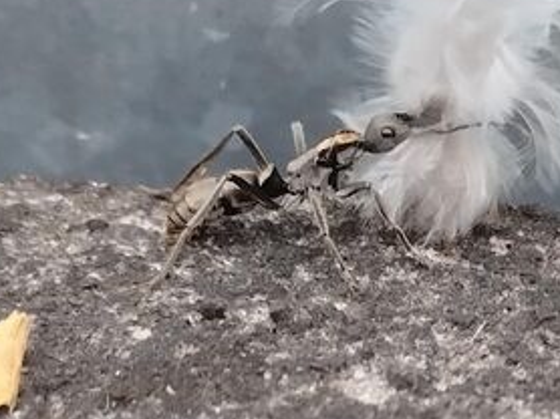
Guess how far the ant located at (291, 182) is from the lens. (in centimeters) 7.8 centimeters
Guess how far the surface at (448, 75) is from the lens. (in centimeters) 7.6 centimeters
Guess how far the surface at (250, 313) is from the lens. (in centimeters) 7.0 centimeters
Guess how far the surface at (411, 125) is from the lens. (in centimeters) 7.7 centimeters
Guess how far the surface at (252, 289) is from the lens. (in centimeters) 7.2 centimeters
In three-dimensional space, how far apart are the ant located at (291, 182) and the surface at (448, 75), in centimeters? 0.8 centimeters
